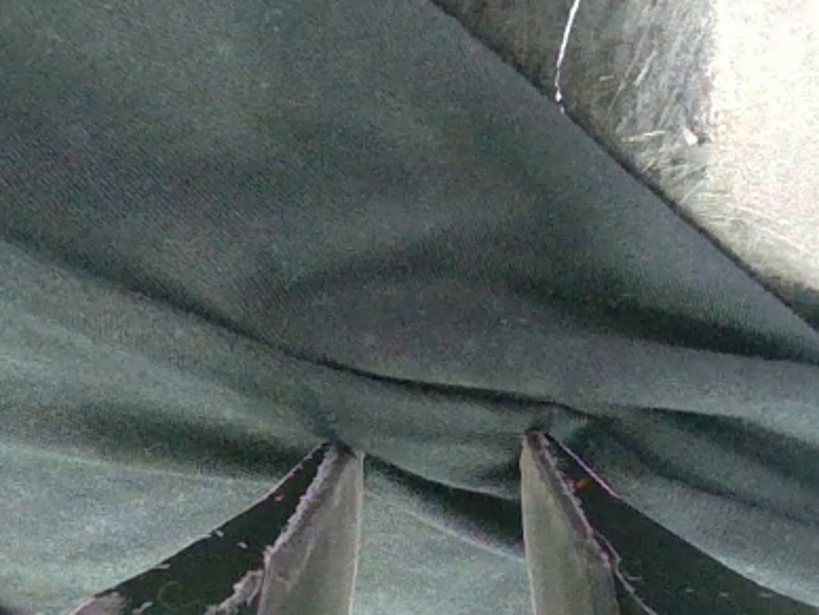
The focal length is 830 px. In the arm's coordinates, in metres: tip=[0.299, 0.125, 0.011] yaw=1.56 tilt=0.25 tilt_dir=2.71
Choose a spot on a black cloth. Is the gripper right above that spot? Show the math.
Black cloth: pixel (150, 199)
Spot straight below the gripper: (437, 452)
Offset right in the image: about -0.039 m
Offset up in the image: about 0.054 m
Image right, in the arm's axes = (cos(yaw), sin(yaw)) = (cos(1.56), sin(1.56)) = (0.011, 1.000)
Image up, in the arm's axes = (-sin(yaw), cos(yaw)) = (-1.000, 0.011)
Move = offset right * image right + offset up * image up = -0.039 * (0.011, 1.000) + 0.054 * (-1.000, 0.011) = (-0.054, -0.038) m
New position = tip + move = (0.299, 0.125) + (-0.054, -0.038) = (0.245, 0.087) m
Length of the move = sqrt((-0.054)^2 + (-0.038)^2) = 0.066 m
Lined up (within 0.02 m)? 0.066 >= 0.02, so no
